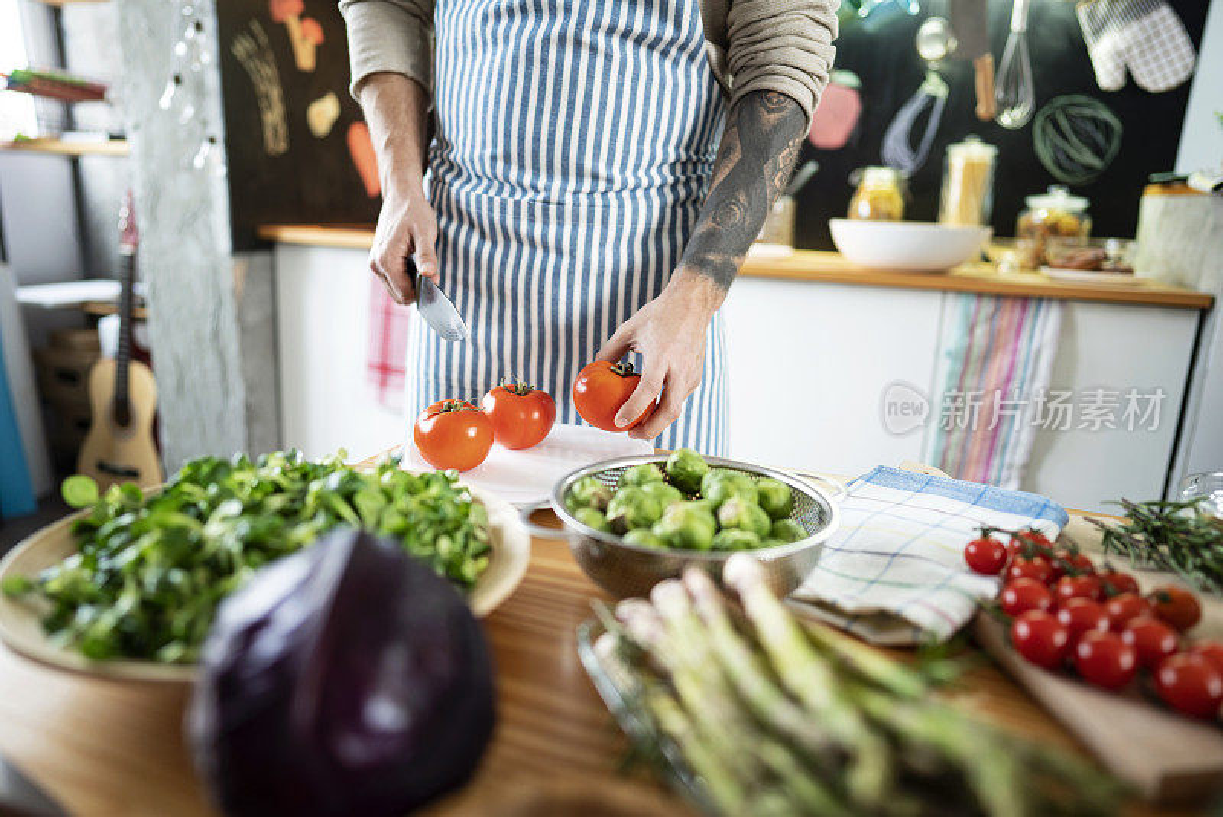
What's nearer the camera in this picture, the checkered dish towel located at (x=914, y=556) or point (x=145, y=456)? The checkered dish towel located at (x=914, y=556).
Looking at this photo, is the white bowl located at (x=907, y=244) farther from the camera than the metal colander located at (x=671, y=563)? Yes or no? Yes.
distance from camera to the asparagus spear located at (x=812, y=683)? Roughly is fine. 0.6 metres.
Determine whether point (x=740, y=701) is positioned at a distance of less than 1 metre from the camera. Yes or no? Yes.
